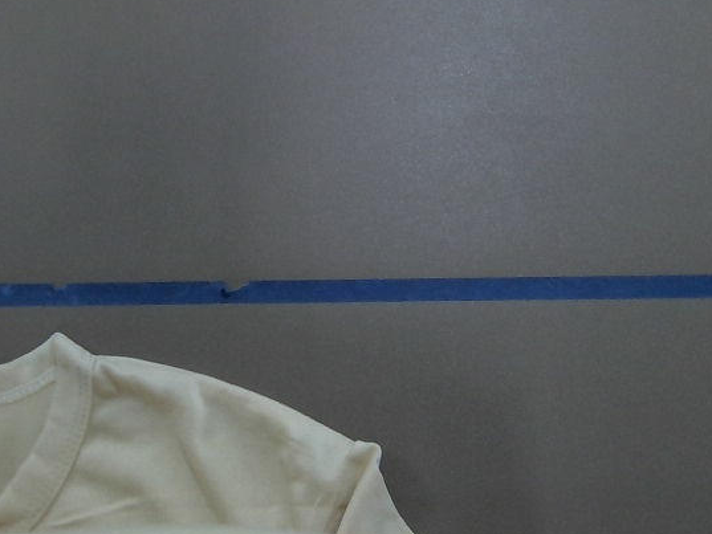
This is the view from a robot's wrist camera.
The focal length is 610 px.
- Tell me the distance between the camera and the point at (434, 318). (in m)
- 0.263 m
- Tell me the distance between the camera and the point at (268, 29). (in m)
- 0.295 m
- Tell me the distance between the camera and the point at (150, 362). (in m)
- 0.254 m
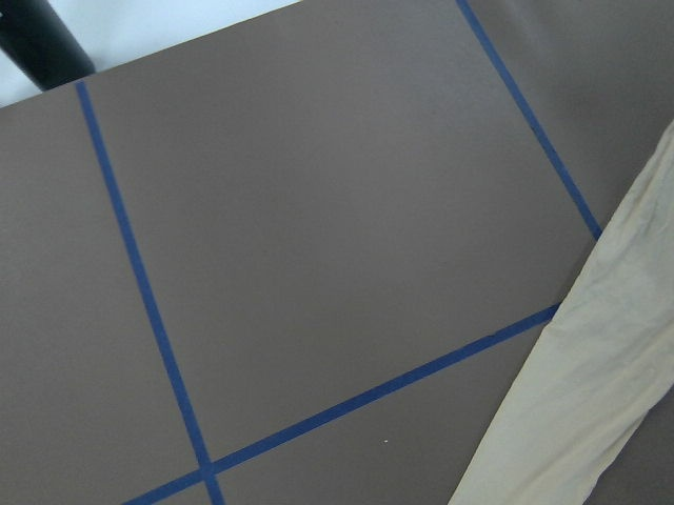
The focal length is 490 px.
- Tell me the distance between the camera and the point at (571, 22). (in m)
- 0.516 m
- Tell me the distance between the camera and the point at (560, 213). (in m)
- 0.463 m
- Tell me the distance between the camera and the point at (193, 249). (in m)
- 0.453 m
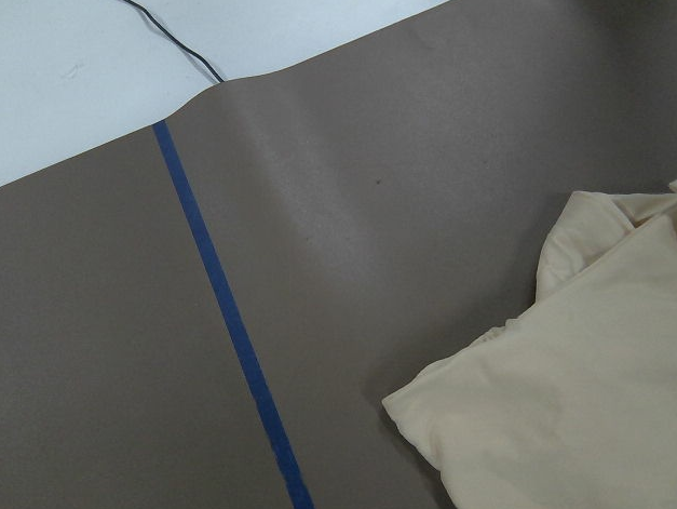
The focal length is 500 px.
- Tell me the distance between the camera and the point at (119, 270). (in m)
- 0.326 m
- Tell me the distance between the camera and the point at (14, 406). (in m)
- 0.299 m
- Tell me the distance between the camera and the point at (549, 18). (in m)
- 0.371 m
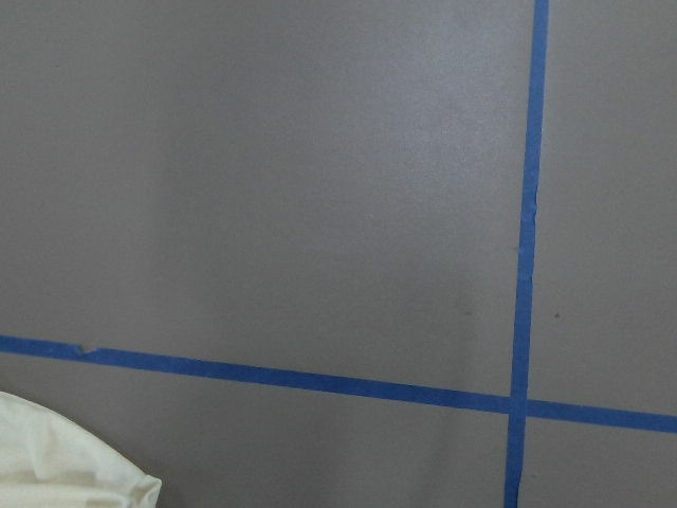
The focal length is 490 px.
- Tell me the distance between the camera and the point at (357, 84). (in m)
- 0.329 m
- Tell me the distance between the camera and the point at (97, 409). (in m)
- 0.293 m
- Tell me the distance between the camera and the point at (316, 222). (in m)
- 0.312 m
